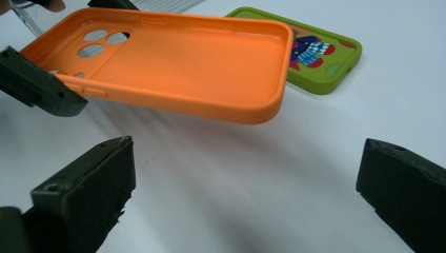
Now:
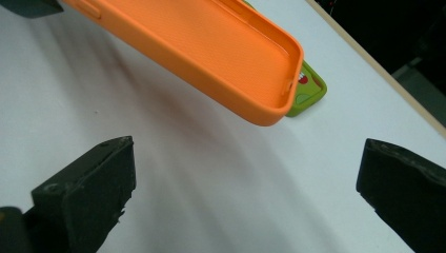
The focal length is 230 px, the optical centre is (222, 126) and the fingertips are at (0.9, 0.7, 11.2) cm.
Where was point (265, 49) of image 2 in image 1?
[255, 44]
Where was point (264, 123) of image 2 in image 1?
[262, 117]
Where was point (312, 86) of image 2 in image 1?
[343, 51]
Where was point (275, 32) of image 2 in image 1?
[259, 24]
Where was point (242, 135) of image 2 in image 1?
[279, 131]
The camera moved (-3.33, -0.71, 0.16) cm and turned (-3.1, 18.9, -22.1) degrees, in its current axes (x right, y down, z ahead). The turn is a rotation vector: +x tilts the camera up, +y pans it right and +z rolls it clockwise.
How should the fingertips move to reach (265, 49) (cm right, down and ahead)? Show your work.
In image 1: (255, 44)
Lens distortion: small
Without the rotation = (255, 44) rotated by (3.1, -18.9, 22.1) degrees = (212, 35)
Shift in x = 212 - 265 = -53 px
Pixels from centre = 212 - 222 = -10 px
Depth = (focal length · move right - pixels from centre · move ahead) / shift = (230 · (-3.33) - (-10) · 0.16) / (-53) = (-765.9 - (-1.6)) / (-53) = -764.3 / (-53) = 14.4 cm
Right of the camera = (x - centre x) · depth / focal length = (265 - 222) · 14.4 / 230 = 2.7 cm
Down from the camera = (y - centre y) · depth / focal length = (49 - 126) · 14.4 / 230 = -4.8 cm
Offset = (right, down, depth) - fingertips = (2.7, -4.8, 14.4) - (0.9, 0.7, 11.2) = (1.8, -5.5, 3.2) cm
Between the fingers? no
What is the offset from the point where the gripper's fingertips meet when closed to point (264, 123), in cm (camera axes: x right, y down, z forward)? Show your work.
In image 1: (262, 117)
Lens distortion: small
Without the rotation = (262, 117) rotated by (3.1, -18.9, 22.1) degrees = (190, 106)
Shift in x = 190 - 264 = -74 px
Pixels from centre = 190 - 222 = -32 px
Depth = (focal length · move right - pixels from centre · move ahead) / shift = (230 · (-3.33) - (-32) · 0.16) / (-74) = (-765.9 - (-5.12)) / (-74) = -760.78 / (-74) = 10.3 cm
Right of the camera = (x - centre x) · depth / focal length = (264 - 222) · 10.3 / 230 = 1.9 cm
Down from the camera = (y - centre y) · depth / focal length = (123 - 126) · 10.3 / 230 = -0.1 cm
Offset = (right, down, depth) - fingertips = (1.9, -0.1, 10.3) - (0.9, 0.7, 11.2) = (1.0, -0.8, -0.9) cm
Between the fingers? maybe
